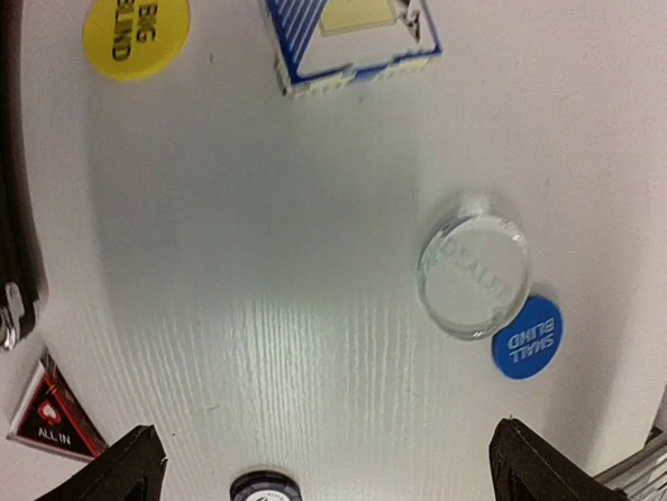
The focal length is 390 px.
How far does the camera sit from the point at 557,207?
189 mm

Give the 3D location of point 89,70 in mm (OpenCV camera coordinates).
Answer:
(-108, -80, 135)

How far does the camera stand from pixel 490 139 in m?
0.174

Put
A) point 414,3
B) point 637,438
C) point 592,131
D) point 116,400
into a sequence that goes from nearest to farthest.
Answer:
point 414,3, point 116,400, point 592,131, point 637,438

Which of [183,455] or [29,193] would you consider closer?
[29,193]

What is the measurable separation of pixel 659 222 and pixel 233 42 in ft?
0.968

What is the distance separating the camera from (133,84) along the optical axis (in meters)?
0.141

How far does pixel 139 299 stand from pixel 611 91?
28.8cm

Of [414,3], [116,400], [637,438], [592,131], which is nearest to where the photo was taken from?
[414,3]

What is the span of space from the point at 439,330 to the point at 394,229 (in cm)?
5.8

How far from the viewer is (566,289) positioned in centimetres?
20.0

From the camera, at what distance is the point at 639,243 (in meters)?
0.209

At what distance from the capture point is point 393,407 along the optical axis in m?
0.192

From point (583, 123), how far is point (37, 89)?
0.285 meters

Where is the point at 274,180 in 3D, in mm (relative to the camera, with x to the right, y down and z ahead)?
(-25, -30, 160)

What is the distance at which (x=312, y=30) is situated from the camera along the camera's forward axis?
131mm

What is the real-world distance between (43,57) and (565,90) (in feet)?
0.882

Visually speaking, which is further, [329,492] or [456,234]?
[329,492]

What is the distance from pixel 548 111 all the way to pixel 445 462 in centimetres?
21.3

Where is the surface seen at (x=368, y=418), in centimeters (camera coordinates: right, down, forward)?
(1.9, 8.8, 19.0)

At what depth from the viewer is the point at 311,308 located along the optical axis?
173mm

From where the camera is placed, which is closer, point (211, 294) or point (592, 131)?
point (211, 294)

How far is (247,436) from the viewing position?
0.180m
